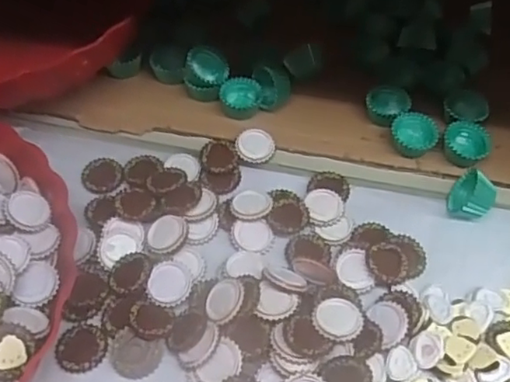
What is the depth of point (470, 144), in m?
0.417
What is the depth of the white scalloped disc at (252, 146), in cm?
42.8
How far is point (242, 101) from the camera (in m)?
0.438
